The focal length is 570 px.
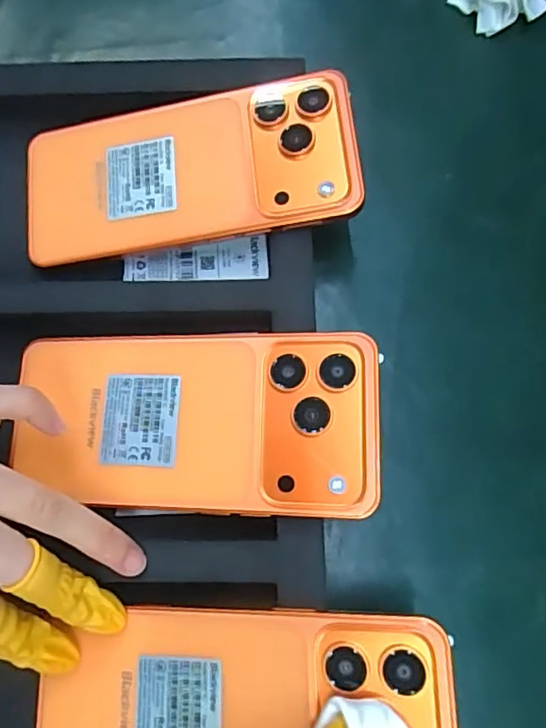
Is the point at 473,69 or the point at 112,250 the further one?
the point at 473,69

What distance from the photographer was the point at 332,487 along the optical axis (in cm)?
23.0

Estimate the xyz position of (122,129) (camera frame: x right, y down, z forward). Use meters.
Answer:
(-0.078, -0.120, 0.289)

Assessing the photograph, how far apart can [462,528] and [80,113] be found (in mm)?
277

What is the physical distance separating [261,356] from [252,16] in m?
0.220

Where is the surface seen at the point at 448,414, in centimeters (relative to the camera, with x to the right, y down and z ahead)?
(8.3, 2.4, 27.8)

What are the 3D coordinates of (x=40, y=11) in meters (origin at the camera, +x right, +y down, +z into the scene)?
(-0.139, -0.210, 0.333)

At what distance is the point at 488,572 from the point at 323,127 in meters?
0.216

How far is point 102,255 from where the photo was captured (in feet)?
0.895

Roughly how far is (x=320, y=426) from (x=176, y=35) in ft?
0.813

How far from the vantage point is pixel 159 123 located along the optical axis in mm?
286

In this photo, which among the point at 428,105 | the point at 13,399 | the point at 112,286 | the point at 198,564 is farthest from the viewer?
the point at 428,105

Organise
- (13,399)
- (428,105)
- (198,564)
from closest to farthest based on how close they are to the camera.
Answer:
1. (13,399)
2. (198,564)
3. (428,105)

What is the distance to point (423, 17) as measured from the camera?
338 mm

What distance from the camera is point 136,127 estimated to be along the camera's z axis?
0.943 ft

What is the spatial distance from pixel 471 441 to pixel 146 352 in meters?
0.156

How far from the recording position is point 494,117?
0.323 m

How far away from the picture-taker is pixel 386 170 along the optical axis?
317 mm

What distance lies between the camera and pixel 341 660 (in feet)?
0.698

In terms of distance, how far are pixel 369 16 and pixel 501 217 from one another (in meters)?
0.140

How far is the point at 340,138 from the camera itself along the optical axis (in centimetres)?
26.5

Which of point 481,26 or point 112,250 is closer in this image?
point 112,250
